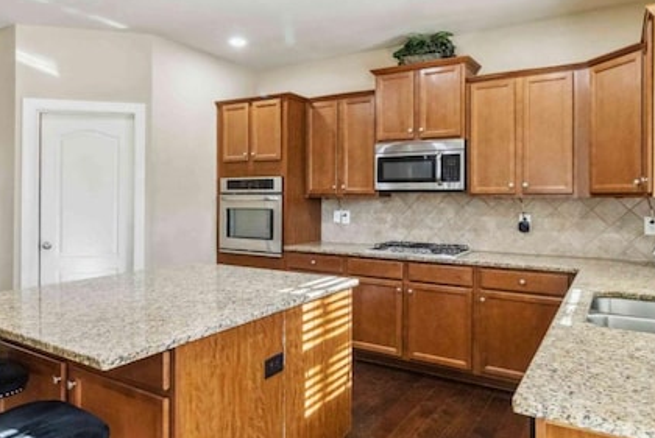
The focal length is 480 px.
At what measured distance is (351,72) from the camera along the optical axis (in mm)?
4504

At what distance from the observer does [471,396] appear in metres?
3.25

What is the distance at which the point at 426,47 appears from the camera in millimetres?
3750

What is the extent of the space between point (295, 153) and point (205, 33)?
4.11 ft

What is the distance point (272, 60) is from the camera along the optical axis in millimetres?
4687

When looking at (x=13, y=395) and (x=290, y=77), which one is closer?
(x=13, y=395)

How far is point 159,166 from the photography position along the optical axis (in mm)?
4000

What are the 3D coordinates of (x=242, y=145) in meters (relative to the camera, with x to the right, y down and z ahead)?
(-0.80, -0.68, 4.40)

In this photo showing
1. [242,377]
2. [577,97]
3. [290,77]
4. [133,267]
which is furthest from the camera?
[290,77]

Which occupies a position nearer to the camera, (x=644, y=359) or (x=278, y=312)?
(x=644, y=359)

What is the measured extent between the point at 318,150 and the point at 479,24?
1.65 m

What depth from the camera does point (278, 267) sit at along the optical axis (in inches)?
165

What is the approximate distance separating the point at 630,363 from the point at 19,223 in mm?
4062

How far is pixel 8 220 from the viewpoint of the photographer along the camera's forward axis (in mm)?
3767

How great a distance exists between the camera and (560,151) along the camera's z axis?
3.32 meters

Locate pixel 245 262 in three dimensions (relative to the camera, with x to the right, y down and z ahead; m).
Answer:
(-0.76, 0.40, 4.38)

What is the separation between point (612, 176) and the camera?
3.01 m

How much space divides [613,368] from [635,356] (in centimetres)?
16

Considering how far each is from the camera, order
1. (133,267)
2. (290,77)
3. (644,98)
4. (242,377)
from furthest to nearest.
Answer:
(290,77)
(133,267)
(644,98)
(242,377)

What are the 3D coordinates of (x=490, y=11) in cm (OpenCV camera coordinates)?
(117, -150, 346)

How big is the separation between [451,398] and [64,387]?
2391mm

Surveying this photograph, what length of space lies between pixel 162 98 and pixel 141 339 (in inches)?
121

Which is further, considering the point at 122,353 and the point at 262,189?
the point at 262,189
